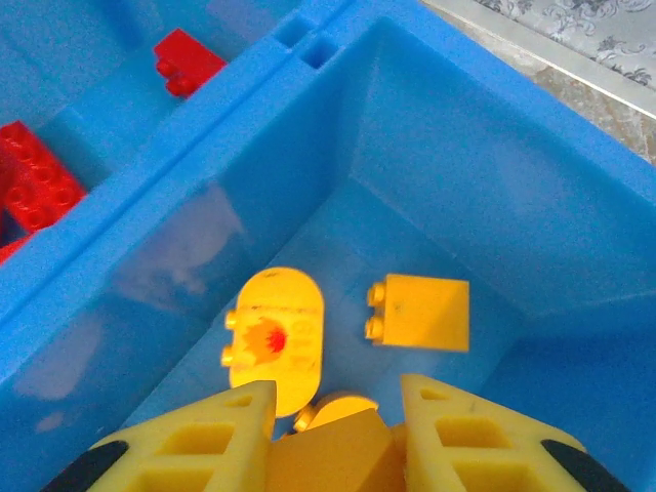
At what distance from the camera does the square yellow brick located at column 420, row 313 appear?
17.6 centimetres
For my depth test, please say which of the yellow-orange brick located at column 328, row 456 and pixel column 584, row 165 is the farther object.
pixel column 584, row 165
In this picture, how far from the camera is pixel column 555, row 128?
11.7 centimetres
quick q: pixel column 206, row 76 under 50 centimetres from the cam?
yes
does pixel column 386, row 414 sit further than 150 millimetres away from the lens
yes
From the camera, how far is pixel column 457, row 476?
5.6 centimetres
